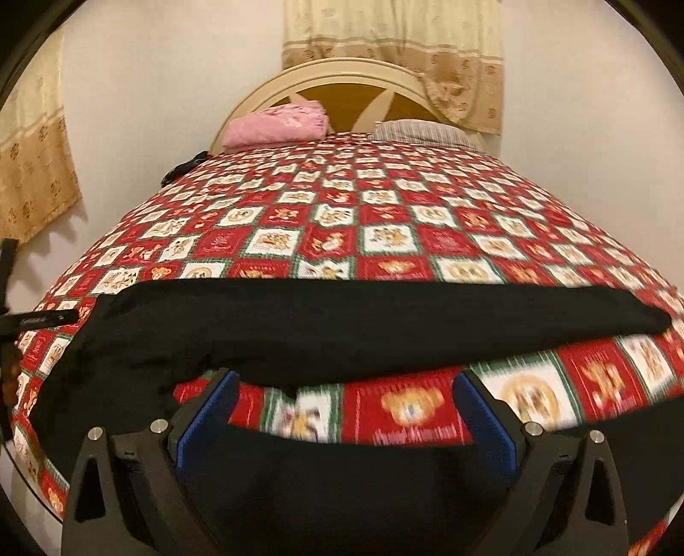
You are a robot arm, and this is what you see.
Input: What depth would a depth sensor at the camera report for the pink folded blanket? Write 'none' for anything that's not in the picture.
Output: 114.2 cm
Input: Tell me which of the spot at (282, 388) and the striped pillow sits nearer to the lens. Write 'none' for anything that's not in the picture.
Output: The spot at (282, 388)
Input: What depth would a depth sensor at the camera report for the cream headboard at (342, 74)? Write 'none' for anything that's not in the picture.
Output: 124.7 cm
